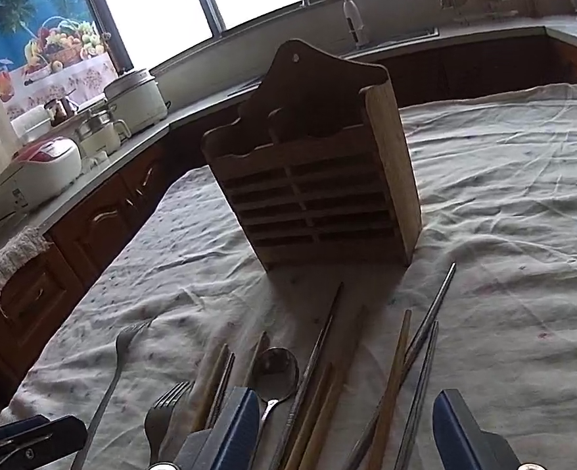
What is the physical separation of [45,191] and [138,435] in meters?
1.34

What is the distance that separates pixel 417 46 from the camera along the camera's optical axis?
1.14 meters

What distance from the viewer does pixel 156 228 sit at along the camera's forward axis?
62.7 centimetres

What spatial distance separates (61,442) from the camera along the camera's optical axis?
0.531 ft

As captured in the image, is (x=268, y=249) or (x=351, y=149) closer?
(x=351, y=149)

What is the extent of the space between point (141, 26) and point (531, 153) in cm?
244.3

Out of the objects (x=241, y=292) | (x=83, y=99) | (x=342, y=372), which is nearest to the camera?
(x=342, y=372)

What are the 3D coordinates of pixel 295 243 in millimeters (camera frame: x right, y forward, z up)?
(6, 346, -7)

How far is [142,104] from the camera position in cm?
180.6

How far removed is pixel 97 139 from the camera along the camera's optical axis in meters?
1.56

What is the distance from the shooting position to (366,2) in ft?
5.14

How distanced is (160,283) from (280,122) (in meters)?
0.25

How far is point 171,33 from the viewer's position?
6.990 feet

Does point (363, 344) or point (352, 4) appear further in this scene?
point (352, 4)

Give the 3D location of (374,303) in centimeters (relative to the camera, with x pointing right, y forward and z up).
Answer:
(6.2, 28.2, -4.9)

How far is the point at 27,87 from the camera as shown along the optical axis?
5.383 ft

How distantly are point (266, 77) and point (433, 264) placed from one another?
0.21m

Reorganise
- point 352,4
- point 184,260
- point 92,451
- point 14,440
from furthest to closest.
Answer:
point 352,4 → point 184,260 → point 92,451 → point 14,440

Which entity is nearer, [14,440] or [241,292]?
[14,440]

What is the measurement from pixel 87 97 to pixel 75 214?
1.22 m

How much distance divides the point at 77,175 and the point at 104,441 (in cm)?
138.1

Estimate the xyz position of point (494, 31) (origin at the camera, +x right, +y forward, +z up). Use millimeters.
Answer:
(601, 1025, 657)

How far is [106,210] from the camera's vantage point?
1264 millimetres
